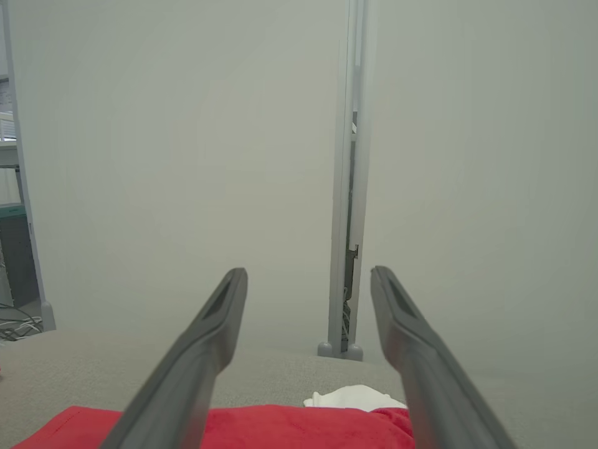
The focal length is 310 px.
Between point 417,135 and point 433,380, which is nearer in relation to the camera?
point 433,380

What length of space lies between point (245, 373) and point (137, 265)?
618 mm

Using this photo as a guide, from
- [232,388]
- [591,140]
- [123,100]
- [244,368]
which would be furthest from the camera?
[123,100]

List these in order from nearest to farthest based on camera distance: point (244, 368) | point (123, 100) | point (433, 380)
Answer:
point (433, 380) → point (244, 368) → point (123, 100)

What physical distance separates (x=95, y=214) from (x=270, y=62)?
0.655 metres

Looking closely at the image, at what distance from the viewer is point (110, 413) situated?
1.056 ft

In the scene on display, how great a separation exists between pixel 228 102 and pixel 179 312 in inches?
23.03

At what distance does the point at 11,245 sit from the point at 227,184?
58.73 inches

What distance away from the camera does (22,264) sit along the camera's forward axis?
1609mm

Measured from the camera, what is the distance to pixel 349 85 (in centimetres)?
69.2

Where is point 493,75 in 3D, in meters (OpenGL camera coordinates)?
(0.382, 0.293, -0.614)

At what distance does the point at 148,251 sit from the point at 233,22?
620 mm

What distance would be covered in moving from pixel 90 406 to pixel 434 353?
43.8 cm

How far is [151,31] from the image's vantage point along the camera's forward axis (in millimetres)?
791

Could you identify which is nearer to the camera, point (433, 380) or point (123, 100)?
point (433, 380)

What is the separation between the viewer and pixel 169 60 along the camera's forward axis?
79.0 centimetres

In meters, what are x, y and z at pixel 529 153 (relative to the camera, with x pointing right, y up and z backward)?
(0.460, 0.143, -0.612)

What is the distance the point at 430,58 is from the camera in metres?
0.642

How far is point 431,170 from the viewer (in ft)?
2.187

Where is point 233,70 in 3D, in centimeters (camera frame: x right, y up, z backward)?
(-15.5, 35.9, -75.2)

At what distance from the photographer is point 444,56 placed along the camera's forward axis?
0.634 meters

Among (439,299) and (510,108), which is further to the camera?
(439,299)

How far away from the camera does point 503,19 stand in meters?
0.597
